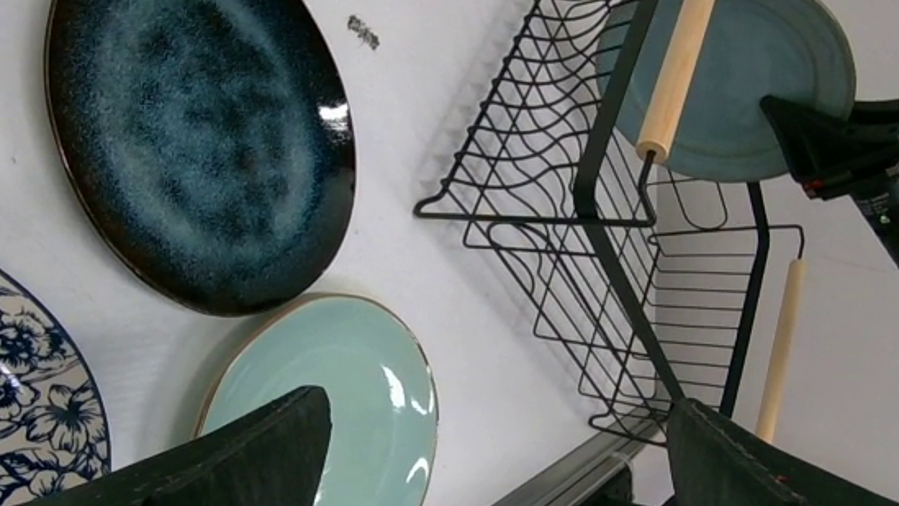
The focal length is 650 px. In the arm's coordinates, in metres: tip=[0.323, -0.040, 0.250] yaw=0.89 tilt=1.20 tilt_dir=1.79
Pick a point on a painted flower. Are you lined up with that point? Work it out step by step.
Painted flower: at (67, 421)
Spot straight below the gripper: (62, 353)
Gap right in the image ≈ 0.004 m
Gap up in the image ≈ -0.030 m
Image right, in the arm's axes = (cos(yaw), sin(yaw)) = (cos(0.89), sin(0.89)) = (0.629, 0.777)
Image up, in the arm's axes = (-sin(yaw), cos(yaw)) = (-0.777, 0.629)
Move = gap right × image right + gap up × image up = 0.004 × (0.629, 0.777) + (-0.030) × (-0.777, 0.629) = (0.026, -0.016) m
New position = tip + move = (0.323, -0.040) + (0.026, -0.016) = (0.349, -0.056) m
Distance to move = √(0.026² + (-0.016)²) = 0.031 m
Lined up (within 0.02 m)? 0.031 ≥ 0.02, so no
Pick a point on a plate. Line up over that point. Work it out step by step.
Plate: at (198, 107)
Spot straight below the gripper: (62, 353)
Gap right in the image ≈ 0.069 m
Gap up in the image ≈ 0.119 m
Image right, in the arm's axes = (cos(yaw), sin(yaw)) = (cos(0.89), sin(0.89)) = (0.629, 0.777)
Image up, in the arm's axes = (-sin(yaw), cos(yaw)) = (-0.777, 0.629)
Move = gap right × image right + gap up × image up = 0.069 × (0.629, 0.777) + 0.119 × (-0.777, 0.629) = (-0.049, 0.128) m
New position = tip + move = (0.323, -0.040) + (-0.049, 0.128) = (0.274, 0.088) m
Distance to move = √((-0.049)² + 0.128²) = 0.137 m
Lined up before moving (within 0.02 m)? 0.137 ≥ 0.02, so no
